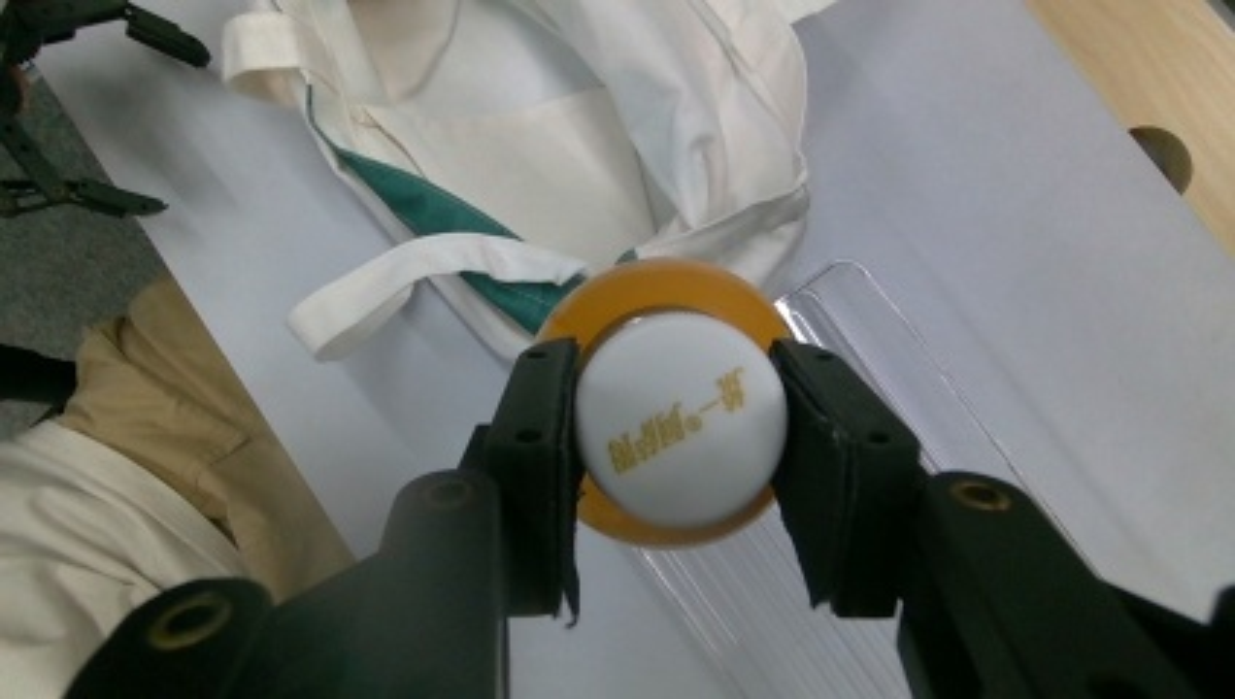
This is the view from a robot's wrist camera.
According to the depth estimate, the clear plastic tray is 352 millimeters from the camera.
